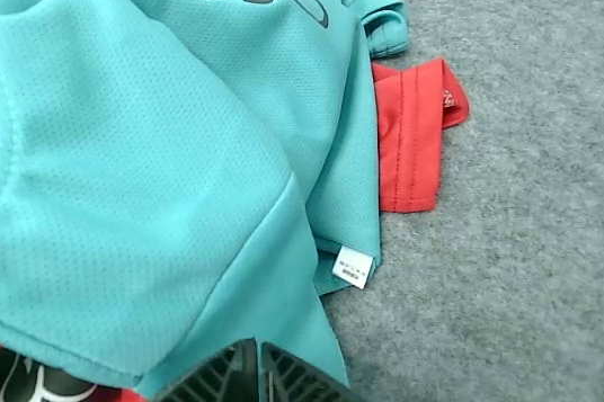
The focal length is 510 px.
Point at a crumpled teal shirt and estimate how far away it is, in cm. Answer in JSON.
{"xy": [130, 167], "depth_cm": 12.0}
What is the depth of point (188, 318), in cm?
11.9
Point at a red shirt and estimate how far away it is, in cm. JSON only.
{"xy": [412, 132], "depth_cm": 21.0}
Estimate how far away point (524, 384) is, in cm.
19.4
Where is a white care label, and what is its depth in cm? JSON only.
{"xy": [353, 267], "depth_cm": 19.3}
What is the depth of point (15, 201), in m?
0.101
